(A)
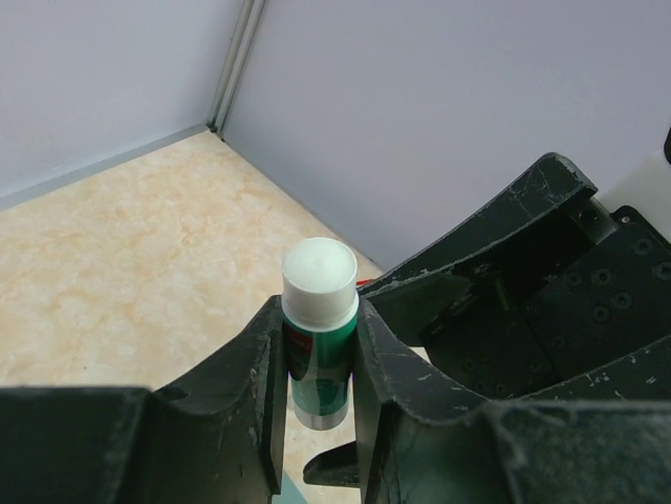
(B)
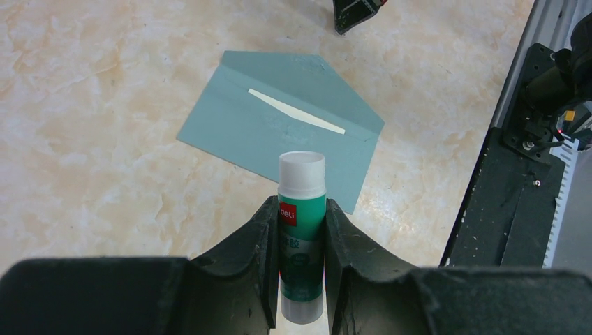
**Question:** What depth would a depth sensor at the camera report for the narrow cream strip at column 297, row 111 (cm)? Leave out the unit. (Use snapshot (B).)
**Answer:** 37.5

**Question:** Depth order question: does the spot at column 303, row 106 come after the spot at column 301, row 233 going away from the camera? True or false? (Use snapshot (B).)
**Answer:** True.

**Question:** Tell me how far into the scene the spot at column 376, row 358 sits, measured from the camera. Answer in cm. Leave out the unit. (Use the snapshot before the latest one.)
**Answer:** 9.5

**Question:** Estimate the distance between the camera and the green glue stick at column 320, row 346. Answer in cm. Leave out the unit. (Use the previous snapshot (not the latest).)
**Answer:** 11.7

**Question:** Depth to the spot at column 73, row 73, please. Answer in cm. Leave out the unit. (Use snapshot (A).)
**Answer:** 57.0

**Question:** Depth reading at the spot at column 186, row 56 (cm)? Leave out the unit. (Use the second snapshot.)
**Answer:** 37.1

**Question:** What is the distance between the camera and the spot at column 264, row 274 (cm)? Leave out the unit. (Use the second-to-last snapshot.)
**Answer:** 70.9

